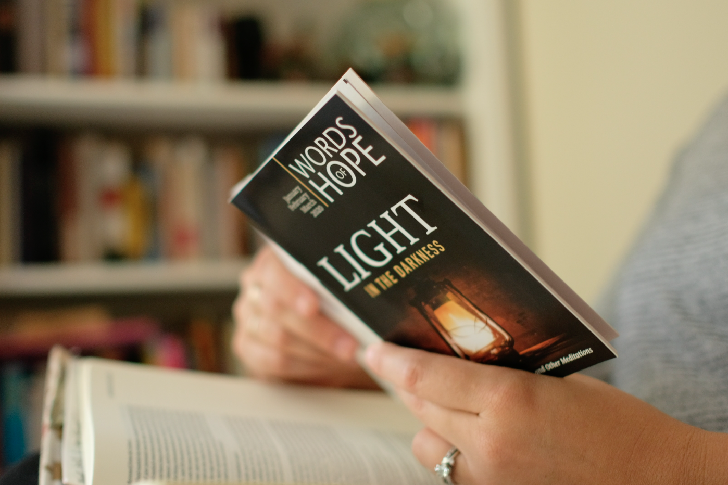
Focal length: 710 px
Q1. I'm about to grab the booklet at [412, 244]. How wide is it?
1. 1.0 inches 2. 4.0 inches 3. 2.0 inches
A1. 2.

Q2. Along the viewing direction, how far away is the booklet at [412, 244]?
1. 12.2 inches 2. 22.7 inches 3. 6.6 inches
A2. 1.

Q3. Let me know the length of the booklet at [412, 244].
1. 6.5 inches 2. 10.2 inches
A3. 1.

